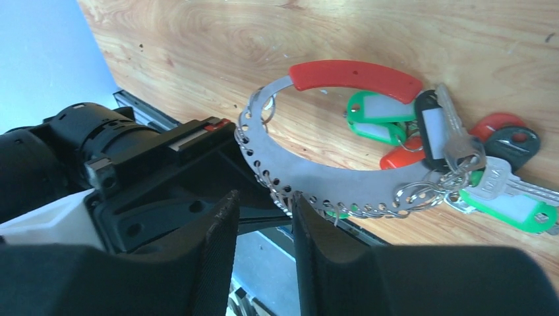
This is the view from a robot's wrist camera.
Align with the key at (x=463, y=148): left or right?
To grasp the key at (x=463, y=148), the jaws have to slide right.
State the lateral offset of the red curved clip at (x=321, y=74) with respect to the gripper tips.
The left/right displacement of the red curved clip at (x=321, y=74) relative to the tool tip is 3.2 cm right.
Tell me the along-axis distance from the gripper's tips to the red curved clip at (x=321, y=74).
Projected onto the approach axis, the distance from the fingertips to the red curved clip at (x=321, y=74) comes to 6.3 cm.
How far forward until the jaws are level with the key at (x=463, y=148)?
The gripper's remaining advance to be level with the key at (x=463, y=148) is 1.6 cm.
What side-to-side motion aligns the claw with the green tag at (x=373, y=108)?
Measured left/right from the fingertips, the green tag at (x=373, y=108) sits 6.9 cm right.
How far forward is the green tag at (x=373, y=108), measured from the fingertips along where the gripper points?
The forward offset of the green tag at (x=373, y=108) from the gripper's fingertips along the gripper's axis is 6.2 cm.
